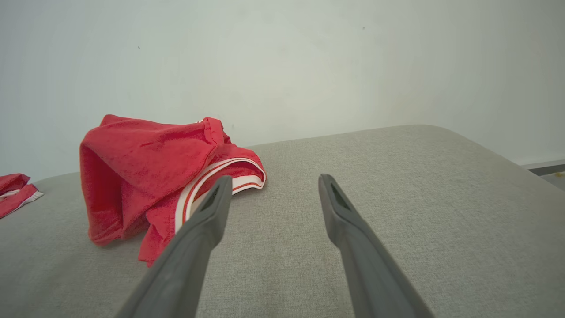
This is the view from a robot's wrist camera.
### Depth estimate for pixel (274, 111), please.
Roughly 0.623 m

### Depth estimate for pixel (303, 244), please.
Roughly 0.223 m

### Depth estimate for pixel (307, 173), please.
Roughly 0.331 m

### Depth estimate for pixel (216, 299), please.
Roughly 0.190 m

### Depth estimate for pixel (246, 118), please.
Roughly 0.632 m

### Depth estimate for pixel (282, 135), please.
Roughly 0.657 m

